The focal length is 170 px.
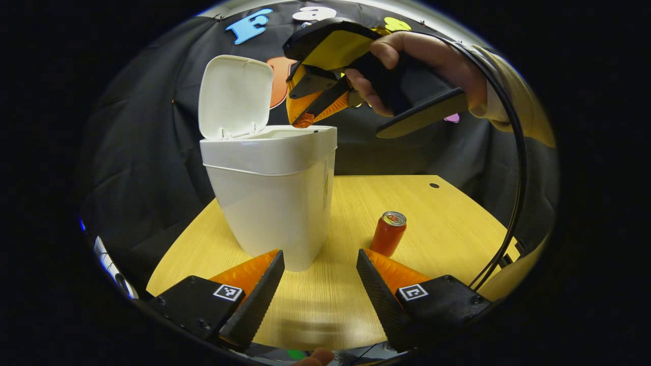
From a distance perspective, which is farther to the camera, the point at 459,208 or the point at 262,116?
the point at 459,208

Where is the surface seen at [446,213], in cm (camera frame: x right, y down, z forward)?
(43.9, 10.5, 45.1)

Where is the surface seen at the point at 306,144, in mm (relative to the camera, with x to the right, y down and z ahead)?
(-18, -54, 171)

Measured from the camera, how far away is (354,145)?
0.62 metres

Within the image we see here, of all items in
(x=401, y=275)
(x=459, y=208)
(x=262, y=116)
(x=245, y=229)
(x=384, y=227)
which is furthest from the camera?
(x=459, y=208)

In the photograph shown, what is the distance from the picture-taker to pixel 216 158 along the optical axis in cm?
17.9

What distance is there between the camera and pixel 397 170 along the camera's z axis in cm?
72.8

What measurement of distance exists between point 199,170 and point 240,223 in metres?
0.55

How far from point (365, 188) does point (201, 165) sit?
0.72 metres

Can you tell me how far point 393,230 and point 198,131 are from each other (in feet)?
2.55

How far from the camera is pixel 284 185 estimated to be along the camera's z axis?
0.17 meters

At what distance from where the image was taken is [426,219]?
435 mm

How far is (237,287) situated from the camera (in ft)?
0.22

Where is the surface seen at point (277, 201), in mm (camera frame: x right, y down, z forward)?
(-55, 19, 188)

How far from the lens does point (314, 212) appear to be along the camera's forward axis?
24.6cm

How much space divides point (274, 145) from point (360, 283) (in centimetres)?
30.1

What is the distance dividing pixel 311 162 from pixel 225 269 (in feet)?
1.01

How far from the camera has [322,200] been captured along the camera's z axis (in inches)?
10.96

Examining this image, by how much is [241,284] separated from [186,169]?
29.82 inches

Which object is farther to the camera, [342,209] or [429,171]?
[429,171]

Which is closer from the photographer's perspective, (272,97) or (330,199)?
(330,199)

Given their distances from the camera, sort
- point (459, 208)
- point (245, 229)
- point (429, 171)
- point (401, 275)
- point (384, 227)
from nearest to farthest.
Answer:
point (401, 275) → point (245, 229) → point (384, 227) → point (459, 208) → point (429, 171)

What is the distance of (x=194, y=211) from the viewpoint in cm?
60.7
